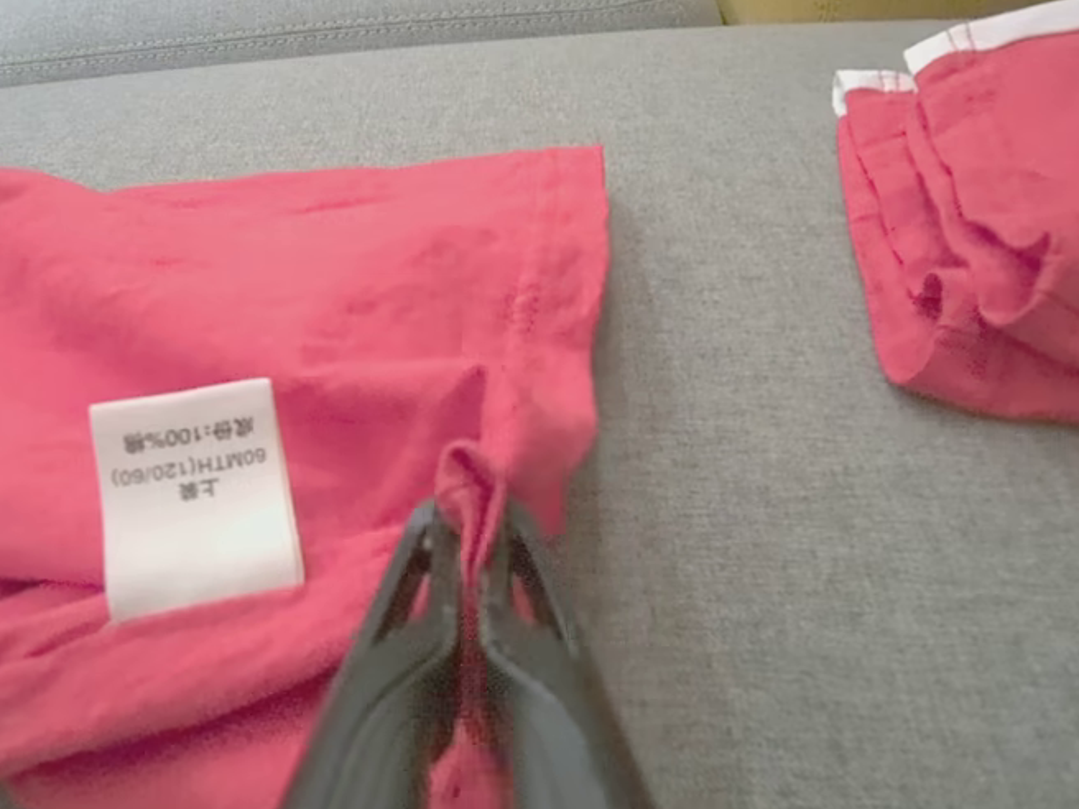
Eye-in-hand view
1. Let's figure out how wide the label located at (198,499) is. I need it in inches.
1.0in.
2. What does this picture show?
A dark two-jawed gripper pinches a pinkish-red garment with a white tag on a grey upholstered surface, with another piece of pinkish-red fabric with white trim at the upper right.
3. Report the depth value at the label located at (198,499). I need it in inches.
4.5in.
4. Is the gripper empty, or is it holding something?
The gripper is holding a pinched fold of pinkish-red fabric.
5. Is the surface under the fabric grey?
Yes, the fabric is lying on a grey surface.
